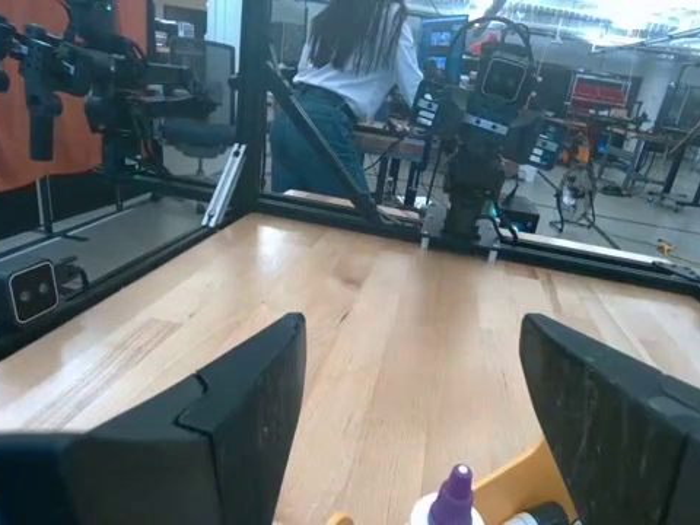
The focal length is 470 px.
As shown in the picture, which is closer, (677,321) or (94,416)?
(94,416)

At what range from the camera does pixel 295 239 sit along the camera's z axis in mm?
703

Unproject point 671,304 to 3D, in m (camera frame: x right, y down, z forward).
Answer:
(0.459, 0.059, 0.645)

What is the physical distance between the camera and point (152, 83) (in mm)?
754

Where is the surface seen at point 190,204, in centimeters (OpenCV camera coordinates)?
(-28.0, -10.2, 84.6)

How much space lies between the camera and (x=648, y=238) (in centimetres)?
348.1

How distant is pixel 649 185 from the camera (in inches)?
167.23

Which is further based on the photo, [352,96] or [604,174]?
[604,174]

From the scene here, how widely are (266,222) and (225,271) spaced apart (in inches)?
8.43

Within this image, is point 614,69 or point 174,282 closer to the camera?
point 174,282

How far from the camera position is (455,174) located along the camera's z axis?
698 millimetres

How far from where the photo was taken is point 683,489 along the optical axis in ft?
0.191

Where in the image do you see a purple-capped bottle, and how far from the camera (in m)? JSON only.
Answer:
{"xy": [452, 493], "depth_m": 0.152}

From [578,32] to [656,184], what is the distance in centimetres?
157.0

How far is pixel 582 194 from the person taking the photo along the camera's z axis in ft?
13.133

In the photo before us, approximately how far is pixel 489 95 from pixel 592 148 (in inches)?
165.91

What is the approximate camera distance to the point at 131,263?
547mm

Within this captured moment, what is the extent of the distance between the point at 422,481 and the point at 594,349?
258 millimetres
